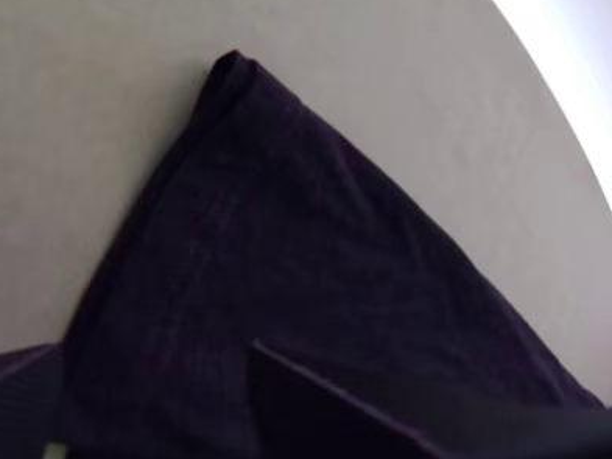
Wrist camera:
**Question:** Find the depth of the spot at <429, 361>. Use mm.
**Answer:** Around 276 mm

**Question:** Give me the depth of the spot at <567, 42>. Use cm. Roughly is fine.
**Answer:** Around 48 cm

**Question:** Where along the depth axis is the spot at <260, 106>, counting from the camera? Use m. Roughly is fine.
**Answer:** Around 0.20 m

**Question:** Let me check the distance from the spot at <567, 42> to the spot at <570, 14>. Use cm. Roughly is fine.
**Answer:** Around 4 cm

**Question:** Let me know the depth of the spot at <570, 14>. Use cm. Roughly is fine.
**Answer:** Around 45 cm

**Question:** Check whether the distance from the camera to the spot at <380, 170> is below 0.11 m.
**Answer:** No

